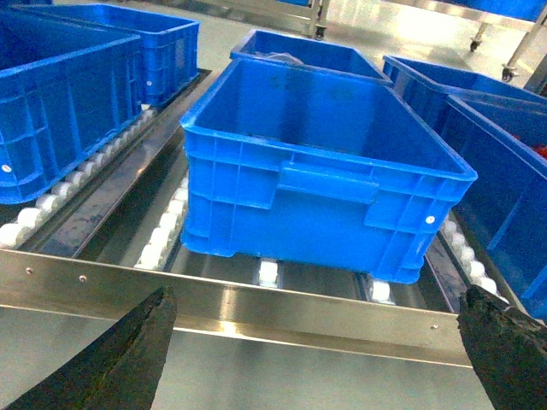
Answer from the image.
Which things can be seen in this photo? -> Blue crates, white rollers, metal rails, black gripper fingers
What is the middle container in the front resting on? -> A metal roller conveyor
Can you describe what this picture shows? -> Several blue plastic crates sit on metal conveyor tracks with white rollers, with two dark gripper fingers at the lower edges of the view.
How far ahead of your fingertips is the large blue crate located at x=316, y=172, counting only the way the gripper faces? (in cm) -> 24.6 cm
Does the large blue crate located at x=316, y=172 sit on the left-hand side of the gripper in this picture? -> no
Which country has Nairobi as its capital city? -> Nairobi is the capital of Kenya.
